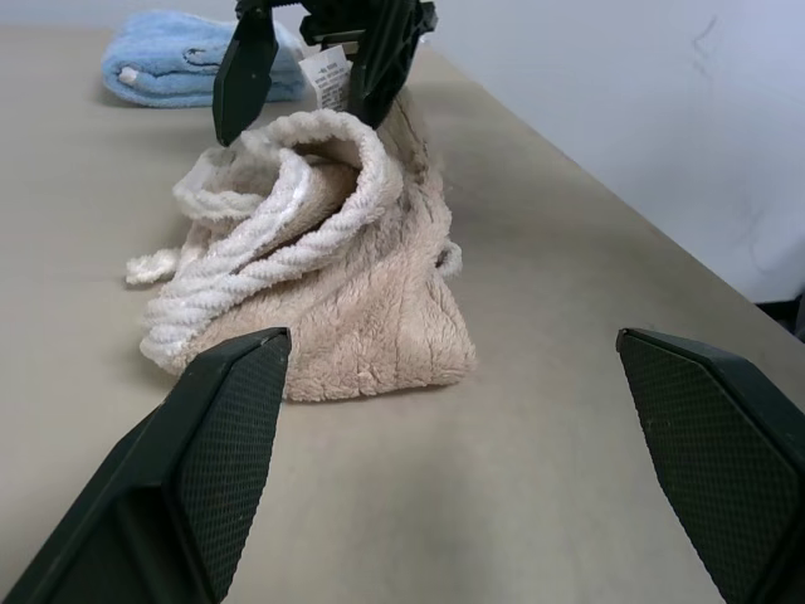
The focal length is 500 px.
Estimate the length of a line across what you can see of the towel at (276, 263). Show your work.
Real size ≈ 12.7 cm
Endpoints: (129, 286), (449, 236)
Size in the image = √((449 - 129)² + (286 - 236)²) = 324 px
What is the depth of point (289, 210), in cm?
16.1
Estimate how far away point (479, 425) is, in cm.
15.6
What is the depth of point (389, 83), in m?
0.208
